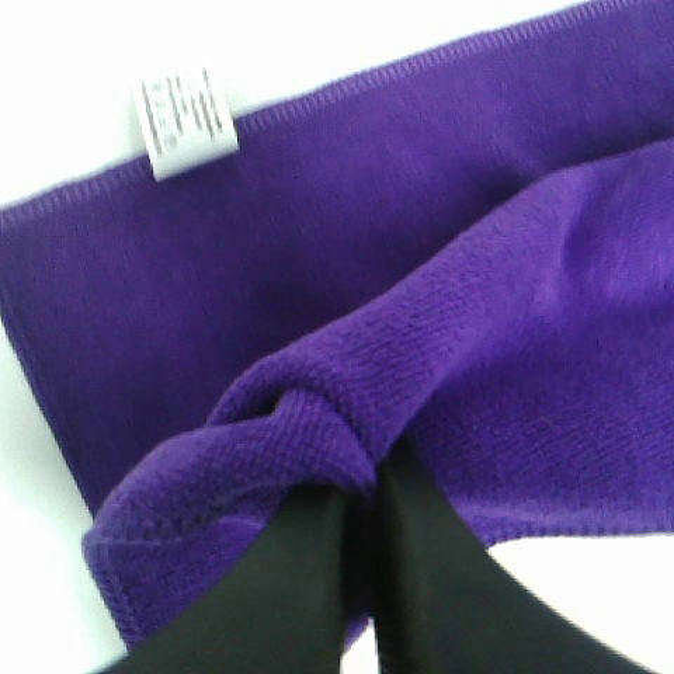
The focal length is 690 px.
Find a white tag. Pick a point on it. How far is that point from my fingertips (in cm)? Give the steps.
Where the fingertips would meet: pixel (356, 488), depth ≈ 12.1 cm
White tag: pixel (187, 124), depth ≈ 20.0 cm
Forward = object depth - fingertip depth = 20.0 - 12.1 = 7.9 cm
Right of the fingertips ≈ -4.9 cm
Down from the fingertips ≈ -8.4 cm
Distance = √(forward² + right² + down²) = √(7.9² + (-4.9)² + (-8.4)²) = 12.5 cm
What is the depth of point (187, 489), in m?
0.103
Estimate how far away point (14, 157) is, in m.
0.196
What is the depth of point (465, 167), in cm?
21.5
